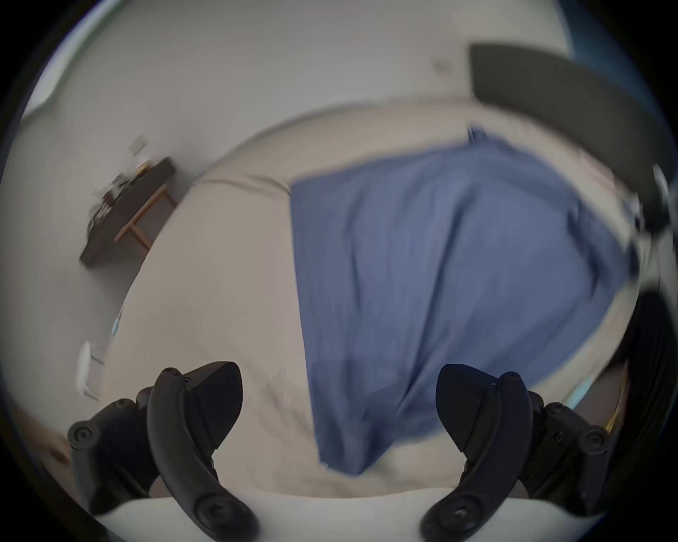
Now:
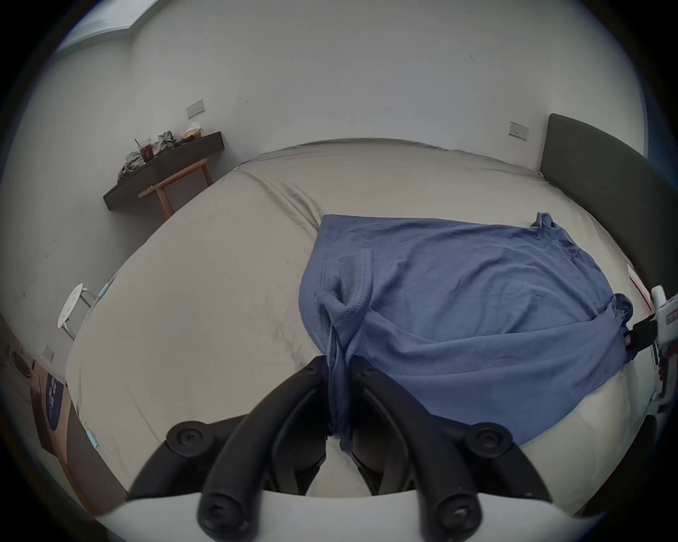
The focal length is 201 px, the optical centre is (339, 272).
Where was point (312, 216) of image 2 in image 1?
[281, 186]
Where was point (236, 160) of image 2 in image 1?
[190, 176]
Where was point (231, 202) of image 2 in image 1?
[206, 205]
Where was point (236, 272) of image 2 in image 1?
[236, 244]
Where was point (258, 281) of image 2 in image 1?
[256, 240]
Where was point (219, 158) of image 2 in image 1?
[174, 181]
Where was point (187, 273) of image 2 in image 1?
[191, 266]
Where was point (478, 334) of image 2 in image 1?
[438, 214]
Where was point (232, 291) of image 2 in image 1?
[237, 256]
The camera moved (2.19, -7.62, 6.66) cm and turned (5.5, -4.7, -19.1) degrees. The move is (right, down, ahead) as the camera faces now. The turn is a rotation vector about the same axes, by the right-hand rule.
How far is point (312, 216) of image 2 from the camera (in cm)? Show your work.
Match in image 1: (281, 186)
Lens distortion: too large to triangulate
Estimated depth ≈ 39.8 cm
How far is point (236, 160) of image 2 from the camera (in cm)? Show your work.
Match in image 1: (190, 176)
Lens distortion: too large to triangulate
Estimated depth ≈ 116.9 cm
